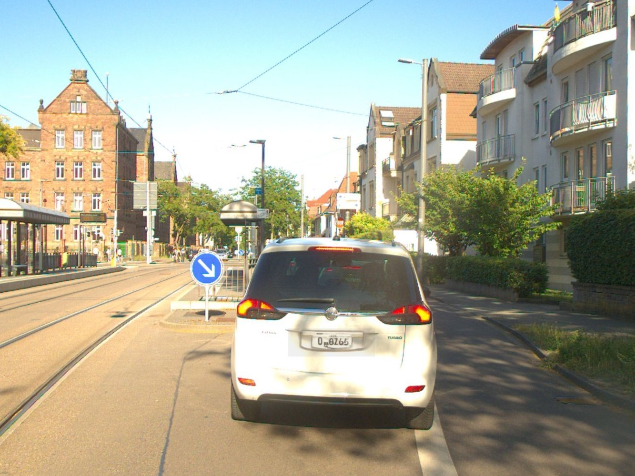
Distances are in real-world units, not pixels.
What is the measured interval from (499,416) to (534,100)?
2935 cm

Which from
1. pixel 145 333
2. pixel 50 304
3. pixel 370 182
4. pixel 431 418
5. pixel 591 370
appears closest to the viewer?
pixel 431 418

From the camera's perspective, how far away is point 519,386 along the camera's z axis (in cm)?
926

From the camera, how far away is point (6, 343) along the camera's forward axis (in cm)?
1248

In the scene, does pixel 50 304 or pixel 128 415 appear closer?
pixel 128 415

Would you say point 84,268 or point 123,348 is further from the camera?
point 84,268

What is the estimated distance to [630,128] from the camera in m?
25.3

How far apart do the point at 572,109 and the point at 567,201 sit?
3.12 meters

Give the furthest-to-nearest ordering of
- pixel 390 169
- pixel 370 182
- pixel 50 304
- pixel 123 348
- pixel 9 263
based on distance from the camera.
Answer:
pixel 370 182
pixel 390 169
pixel 9 263
pixel 50 304
pixel 123 348

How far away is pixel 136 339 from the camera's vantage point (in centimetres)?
1298

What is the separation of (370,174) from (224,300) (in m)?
53.1

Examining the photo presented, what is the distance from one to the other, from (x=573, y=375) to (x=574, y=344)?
72 centimetres

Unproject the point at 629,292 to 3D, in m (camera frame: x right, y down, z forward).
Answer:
(6.74, 1.13, 16.81)

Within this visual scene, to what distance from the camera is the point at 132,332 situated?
14.0 metres

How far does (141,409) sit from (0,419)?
1.27 meters

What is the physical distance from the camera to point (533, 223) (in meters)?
29.3

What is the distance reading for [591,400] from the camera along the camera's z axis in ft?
28.2

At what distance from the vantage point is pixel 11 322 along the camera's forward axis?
16.1 m

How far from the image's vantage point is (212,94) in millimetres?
21266

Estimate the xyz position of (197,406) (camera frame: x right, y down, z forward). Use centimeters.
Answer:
(-116, 156, 742)

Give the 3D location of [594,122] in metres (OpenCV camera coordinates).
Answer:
(9.89, -3.94, 27.82)

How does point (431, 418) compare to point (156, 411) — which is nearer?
point (431, 418)

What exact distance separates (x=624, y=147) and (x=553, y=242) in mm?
6549
